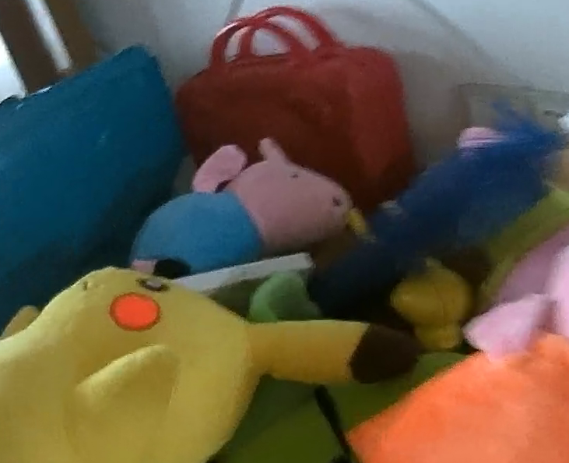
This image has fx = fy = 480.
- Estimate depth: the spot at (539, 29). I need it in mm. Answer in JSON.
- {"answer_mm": 448}
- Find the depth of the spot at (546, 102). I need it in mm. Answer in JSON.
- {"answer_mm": 484}
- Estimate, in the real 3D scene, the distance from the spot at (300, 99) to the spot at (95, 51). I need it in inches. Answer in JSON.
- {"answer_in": 19.5}
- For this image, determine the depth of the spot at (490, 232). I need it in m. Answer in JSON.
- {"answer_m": 0.277}
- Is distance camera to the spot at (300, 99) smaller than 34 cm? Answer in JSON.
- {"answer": false}
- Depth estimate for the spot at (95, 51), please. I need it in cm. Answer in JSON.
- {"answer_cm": 80.2}
